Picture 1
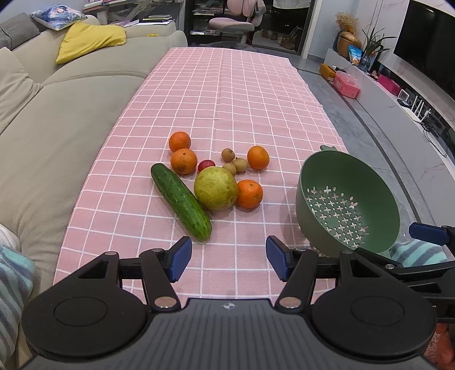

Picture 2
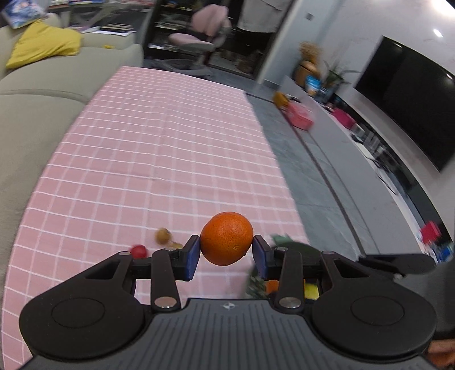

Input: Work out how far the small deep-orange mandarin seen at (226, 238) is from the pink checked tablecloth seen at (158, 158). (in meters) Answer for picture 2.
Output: 0.375 m.
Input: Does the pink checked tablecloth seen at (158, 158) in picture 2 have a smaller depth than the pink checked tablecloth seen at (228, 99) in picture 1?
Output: Yes.
